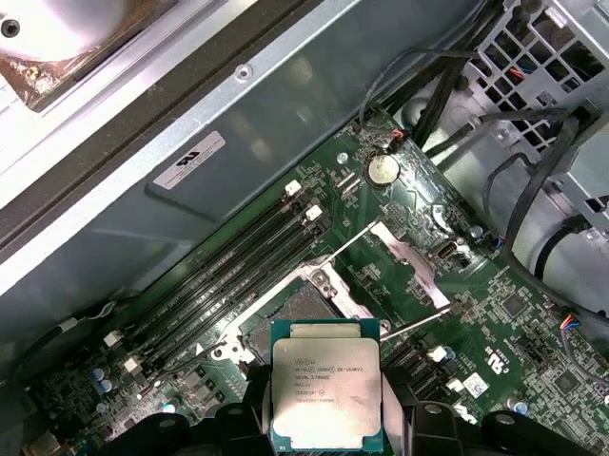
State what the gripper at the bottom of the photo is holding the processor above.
The processor is held above a green circuit board.
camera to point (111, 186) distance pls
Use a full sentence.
The depth of point (111, 186) is 10.5 centimetres.
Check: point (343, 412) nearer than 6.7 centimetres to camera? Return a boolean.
false
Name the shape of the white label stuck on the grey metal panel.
A long, thin rectangle.
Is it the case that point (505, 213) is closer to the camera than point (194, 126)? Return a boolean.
false
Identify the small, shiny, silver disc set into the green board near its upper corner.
It is a coin cell battery.
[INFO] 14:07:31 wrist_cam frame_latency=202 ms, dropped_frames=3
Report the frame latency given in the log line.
202 ms
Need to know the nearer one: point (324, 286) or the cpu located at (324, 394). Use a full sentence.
Point (324, 286) and the cpu located at (324, 394) differ in depth, and the closer of them is the cpu located at (324, 394).
